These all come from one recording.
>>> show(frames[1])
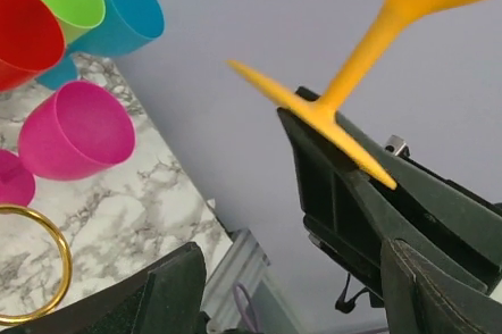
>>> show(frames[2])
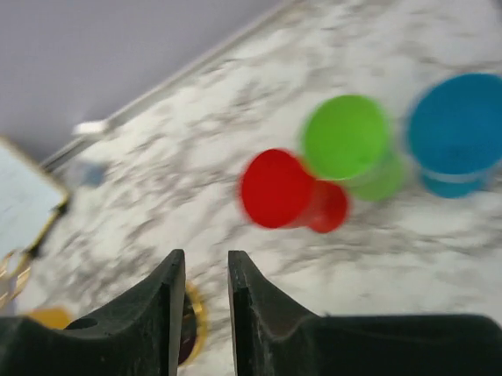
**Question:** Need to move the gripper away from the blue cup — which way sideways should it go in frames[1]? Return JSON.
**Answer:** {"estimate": "right"}

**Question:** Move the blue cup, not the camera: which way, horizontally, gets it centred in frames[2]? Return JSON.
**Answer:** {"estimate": "left"}

